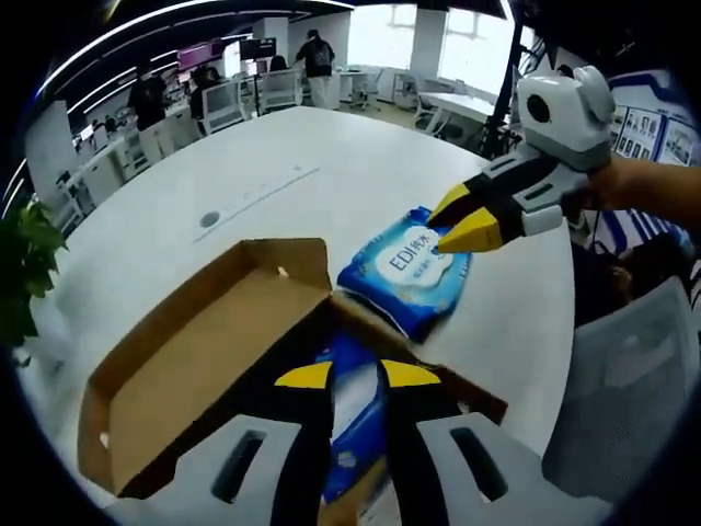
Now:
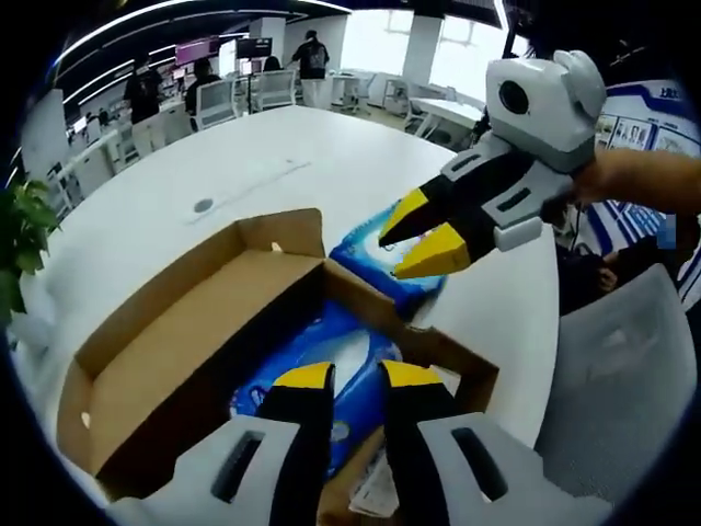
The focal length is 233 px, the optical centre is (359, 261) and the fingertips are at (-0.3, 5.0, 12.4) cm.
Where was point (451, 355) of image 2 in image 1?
[461, 390]
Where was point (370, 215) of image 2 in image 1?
[381, 229]
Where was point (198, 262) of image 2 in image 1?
[207, 283]
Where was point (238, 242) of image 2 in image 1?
[245, 261]
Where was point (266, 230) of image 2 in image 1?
[272, 254]
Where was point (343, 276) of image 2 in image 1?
[350, 309]
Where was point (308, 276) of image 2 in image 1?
[315, 311]
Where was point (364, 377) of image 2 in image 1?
[371, 413]
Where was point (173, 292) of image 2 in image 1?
[184, 313]
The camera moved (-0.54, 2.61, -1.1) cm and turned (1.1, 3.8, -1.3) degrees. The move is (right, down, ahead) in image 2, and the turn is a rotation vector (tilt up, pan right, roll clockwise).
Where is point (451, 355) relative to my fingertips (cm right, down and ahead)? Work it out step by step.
Same point in image 1: (461, 390)
Lens distortion: too large to triangulate
Depth by eye ≈ 14.1 cm
Right of the camera ≈ 6.3 cm
Down from the camera ≈ 6.4 cm
Offset = (right, down, depth) − fingertips = (6.3, 6.4, 14.1) − (-0.3, 5.0, 12.4) = (6.6, 1.4, 1.7) cm
Would closing now pinch that exact spot? no
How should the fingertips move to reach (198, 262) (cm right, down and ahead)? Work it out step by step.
Same point in image 1: (207, 283)
Lens distortion: too large to triangulate
Depth by eye ≈ 22.1 cm
Right of the camera ≈ -18.4 cm
Down from the camera ≈ 0.1 cm
Offset = (right, down, depth) − fingertips = (-18.4, 0.1, 22.1) − (-0.3, 5.0, 12.4) = (-18.1, -4.9, 9.7) cm
Would closing now pinch that exact spot? no
